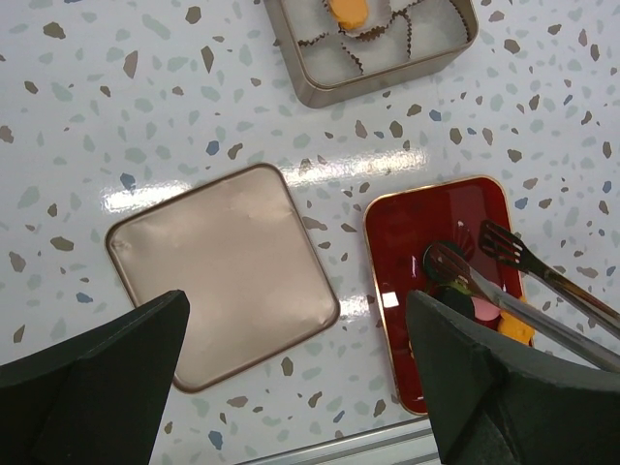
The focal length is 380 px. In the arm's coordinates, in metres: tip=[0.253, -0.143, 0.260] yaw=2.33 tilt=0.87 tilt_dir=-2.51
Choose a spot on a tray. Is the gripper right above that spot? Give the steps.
Tray: at (403, 222)
Going straight down, the gripper lands at: (270, 263)
Error right in the picture: about 0.145 m
Error up in the picture: about 0.042 m
Picture right, in the arm's axes = (cos(yaw), sin(yaw)) = (cos(2.33), sin(2.33)) = (-0.688, 0.725)
Picture up, in the arm's axes = (-sin(yaw), cos(yaw)) = (-0.725, -0.688)
Move = error right * picture right + error up * picture up = 0.145 * (-0.688, 0.725) + 0.042 * (-0.725, -0.688) = (-0.130, 0.076) m
Goal = tip + move = (0.253, -0.143) + (-0.130, 0.076) = (0.123, -0.067) m
Distance to move = sqrt((-0.130)^2 + 0.076^2) = 0.151 m
Lined up (within 0.02 m)? 0.151 >= 0.02, so no
